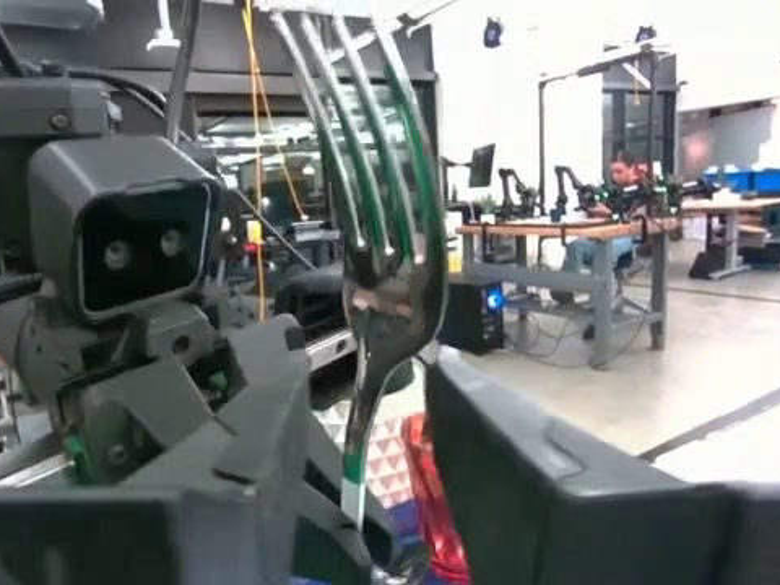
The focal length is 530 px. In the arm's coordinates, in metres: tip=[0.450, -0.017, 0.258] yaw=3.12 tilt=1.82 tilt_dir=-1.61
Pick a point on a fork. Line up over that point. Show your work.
Fork: pixel (372, 244)
Spot straight below the gripper: (381, 377)
Gap right in the image ≈ 0.000 m
Gap up in the image ≈ -0.006 m (measured in the arm's xy plane; from this camera angle, the point appears above the landing spot)
Image right, in the arm's axes = (cos(yaw), sin(yaw)) = (cos(3.12), sin(3.12)) = (-1.000, 0.022)
Image up, in the arm's axes = (-sin(yaw), cos(yaw)) = (-0.022, -1.000)
Move = gap right × image right + gap up × image up = 0.000 × (-1.000, 0.022) + (-0.006) × (-0.022, -1.000) = (0.000, 0.006) m
New position = tip + move = (0.450, -0.017) + (0.000, 0.006) = (0.450, -0.011) m
Distance to move = √(0.000² + 0.006²) = 0.006 m
Already lined up (within 0.02 m)? 0.006 < 0.02, so yes
